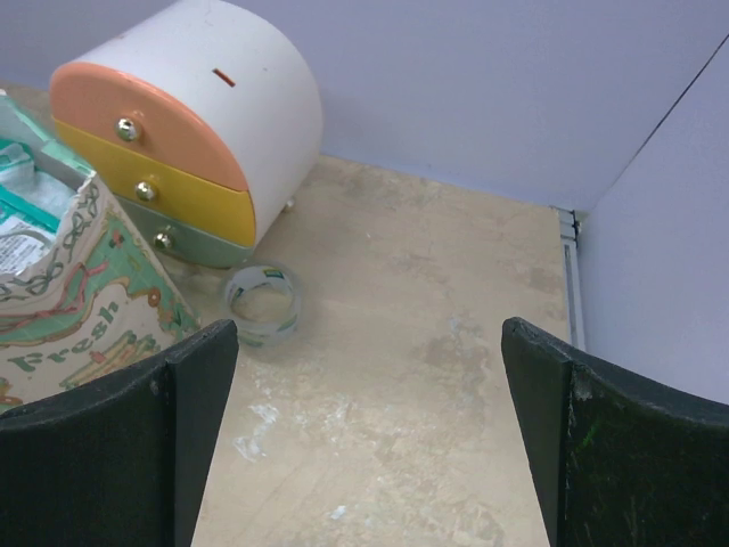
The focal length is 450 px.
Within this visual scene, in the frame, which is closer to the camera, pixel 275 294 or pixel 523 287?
pixel 275 294

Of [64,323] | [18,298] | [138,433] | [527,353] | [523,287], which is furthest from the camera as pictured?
[523,287]

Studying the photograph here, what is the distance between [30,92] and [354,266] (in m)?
0.608

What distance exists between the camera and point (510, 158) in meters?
0.681

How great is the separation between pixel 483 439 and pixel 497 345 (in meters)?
0.121

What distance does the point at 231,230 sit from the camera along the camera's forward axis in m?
0.465

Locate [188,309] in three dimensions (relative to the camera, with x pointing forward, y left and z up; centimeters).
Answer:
(49.6, 20.4, -3.3)

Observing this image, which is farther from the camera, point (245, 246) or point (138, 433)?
point (245, 246)

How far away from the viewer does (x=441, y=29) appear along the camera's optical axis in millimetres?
552

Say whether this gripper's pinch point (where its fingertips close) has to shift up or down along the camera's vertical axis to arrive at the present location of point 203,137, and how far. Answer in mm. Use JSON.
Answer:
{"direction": "up", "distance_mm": 138}

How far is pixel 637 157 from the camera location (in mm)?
627

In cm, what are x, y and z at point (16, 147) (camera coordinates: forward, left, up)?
(34.9, 28.1, 10.4)

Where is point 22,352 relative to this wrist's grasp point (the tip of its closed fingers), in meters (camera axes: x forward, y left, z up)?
(0.167, 0.250, -0.037)

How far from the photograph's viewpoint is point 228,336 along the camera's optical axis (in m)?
0.142

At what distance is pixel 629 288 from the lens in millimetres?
564

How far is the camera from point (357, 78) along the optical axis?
62.3 cm

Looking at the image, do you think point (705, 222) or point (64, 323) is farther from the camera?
point (705, 222)

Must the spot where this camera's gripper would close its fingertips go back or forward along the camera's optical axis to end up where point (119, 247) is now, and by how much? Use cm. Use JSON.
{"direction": "forward", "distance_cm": 19.5}

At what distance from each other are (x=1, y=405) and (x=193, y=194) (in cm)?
23.6

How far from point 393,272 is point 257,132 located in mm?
262

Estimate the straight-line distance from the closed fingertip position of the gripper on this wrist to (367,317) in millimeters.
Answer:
413

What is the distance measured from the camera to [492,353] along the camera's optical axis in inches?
21.88

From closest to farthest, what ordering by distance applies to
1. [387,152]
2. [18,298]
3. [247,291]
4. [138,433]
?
1. [138,433]
2. [18,298]
3. [247,291]
4. [387,152]

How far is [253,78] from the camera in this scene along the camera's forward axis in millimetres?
428

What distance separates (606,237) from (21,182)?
2.278 ft

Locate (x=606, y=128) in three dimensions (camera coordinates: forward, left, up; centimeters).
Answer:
(61.3, -32.5, 20.9)
